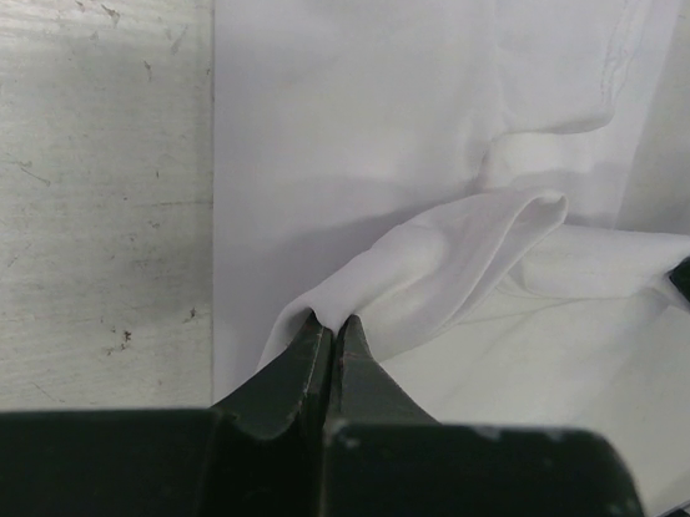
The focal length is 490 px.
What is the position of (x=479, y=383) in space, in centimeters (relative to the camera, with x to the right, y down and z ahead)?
(7.6, 7.0, 27.3)

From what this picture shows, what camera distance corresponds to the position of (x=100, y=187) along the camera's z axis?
157mm

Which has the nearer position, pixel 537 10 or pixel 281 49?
pixel 281 49

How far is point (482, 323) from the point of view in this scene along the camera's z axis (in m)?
0.254

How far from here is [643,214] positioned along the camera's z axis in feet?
0.954

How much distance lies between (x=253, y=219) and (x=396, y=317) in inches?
2.52

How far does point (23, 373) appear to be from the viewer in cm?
16.4

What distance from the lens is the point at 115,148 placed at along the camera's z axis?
0.156 metres

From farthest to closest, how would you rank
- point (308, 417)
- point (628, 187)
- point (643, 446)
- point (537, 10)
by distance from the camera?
1. point (643, 446)
2. point (628, 187)
3. point (537, 10)
4. point (308, 417)

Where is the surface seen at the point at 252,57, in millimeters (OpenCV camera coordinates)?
(-31, -68, 167)

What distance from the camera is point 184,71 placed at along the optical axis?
15.9 centimetres

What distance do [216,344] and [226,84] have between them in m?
0.096

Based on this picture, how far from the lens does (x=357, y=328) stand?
12.5 cm

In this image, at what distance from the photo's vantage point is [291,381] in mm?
90

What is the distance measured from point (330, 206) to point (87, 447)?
0.168 m

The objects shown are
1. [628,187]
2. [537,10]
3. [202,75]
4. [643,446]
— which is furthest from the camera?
[643,446]

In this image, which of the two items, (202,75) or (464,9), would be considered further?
(464,9)

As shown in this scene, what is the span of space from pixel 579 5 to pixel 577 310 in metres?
0.164

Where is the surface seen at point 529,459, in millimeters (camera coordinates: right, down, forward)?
(12, 13, 31)

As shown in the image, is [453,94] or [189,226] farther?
[453,94]

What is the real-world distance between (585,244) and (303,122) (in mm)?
145

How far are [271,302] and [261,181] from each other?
0.049m

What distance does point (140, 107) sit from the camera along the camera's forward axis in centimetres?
15.6
